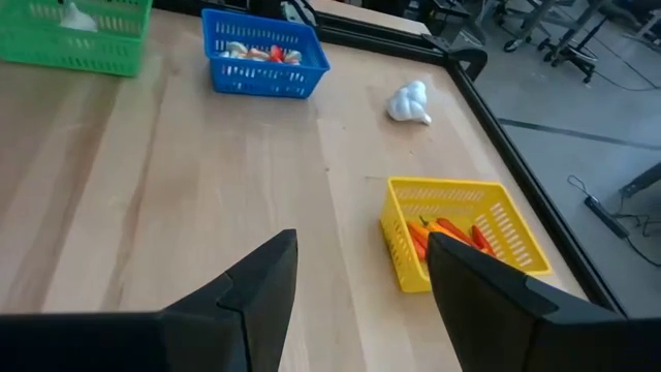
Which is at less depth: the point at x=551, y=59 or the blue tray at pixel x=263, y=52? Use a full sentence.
Of the blue tray at pixel x=263, y=52 and the point at x=551, y=59, the one nearer the lens is the blue tray at pixel x=263, y=52.

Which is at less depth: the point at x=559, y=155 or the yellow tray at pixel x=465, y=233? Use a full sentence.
Of the yellow tray at pixel x=465, y=233 and the point at x=559, y=155, the one nearer the lens is the yellow tray at pixel x=465, y=233.

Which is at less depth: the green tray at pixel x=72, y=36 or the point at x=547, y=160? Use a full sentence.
Of the point at x=547, y=160 and the green tray at pixel x=72, y=36, the one nearer the lens is the green tray at pixel x=72, y=36.

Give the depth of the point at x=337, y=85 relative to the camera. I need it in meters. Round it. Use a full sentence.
From the viewpoint of this photo, the point at x=337, y=85 is 0.52 m away.

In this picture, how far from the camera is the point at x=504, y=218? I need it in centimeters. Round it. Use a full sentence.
The depth of the point at x=504, y=218 is 37 cm.

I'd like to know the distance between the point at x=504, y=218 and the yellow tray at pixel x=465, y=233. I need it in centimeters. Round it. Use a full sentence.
The distance of the point at x=504, y=218 from the yellow tray at pixel x=465, y=233 is about 5 cm.

